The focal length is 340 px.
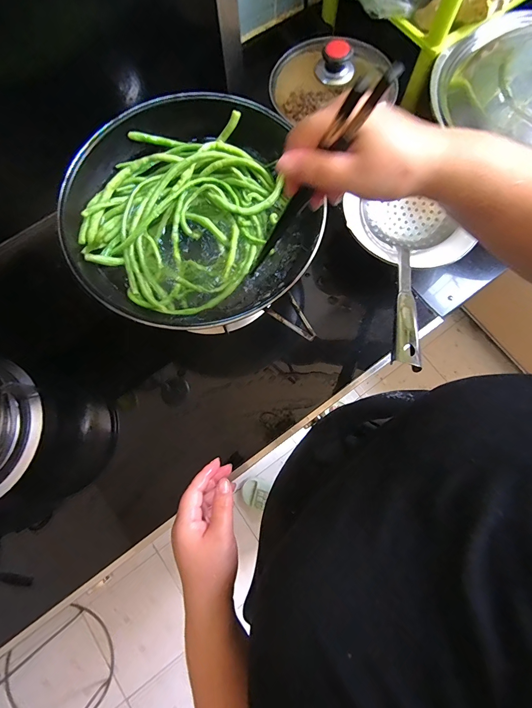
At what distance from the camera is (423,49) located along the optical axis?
52.3cm

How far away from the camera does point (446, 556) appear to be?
0.18 m

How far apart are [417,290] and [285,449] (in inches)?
32.94

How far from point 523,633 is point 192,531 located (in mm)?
254

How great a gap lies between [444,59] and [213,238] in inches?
17.77

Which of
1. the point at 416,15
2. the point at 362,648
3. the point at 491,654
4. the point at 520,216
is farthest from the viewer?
the point at 416,15

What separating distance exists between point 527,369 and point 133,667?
1.67 m

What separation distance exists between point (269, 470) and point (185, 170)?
1.01 meters

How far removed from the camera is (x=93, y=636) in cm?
112.4

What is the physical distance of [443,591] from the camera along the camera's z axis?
16.8cm

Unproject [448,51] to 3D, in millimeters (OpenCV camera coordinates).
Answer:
(278, -462, 519)

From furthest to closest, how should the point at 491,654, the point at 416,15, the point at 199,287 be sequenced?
the point at 416,15, the point at 199,287, the point at 491,654

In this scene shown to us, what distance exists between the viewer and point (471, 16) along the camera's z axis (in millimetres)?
515

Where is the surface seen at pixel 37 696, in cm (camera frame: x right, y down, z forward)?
(-72.4, 108.7, 107.7)

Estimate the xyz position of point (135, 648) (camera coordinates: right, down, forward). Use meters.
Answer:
(-0.433, 0.982, 1.134)

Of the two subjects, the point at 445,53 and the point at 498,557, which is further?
the point at 445,53

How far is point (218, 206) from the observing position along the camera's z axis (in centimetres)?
44.8

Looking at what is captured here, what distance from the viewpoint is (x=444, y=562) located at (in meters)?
0.17

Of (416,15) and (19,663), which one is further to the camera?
(19,663)

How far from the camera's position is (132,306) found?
15.84 inches

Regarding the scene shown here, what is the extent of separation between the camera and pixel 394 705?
0.15 metres

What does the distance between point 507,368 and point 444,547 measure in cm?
139.0

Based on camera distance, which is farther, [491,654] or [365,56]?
[365,56]
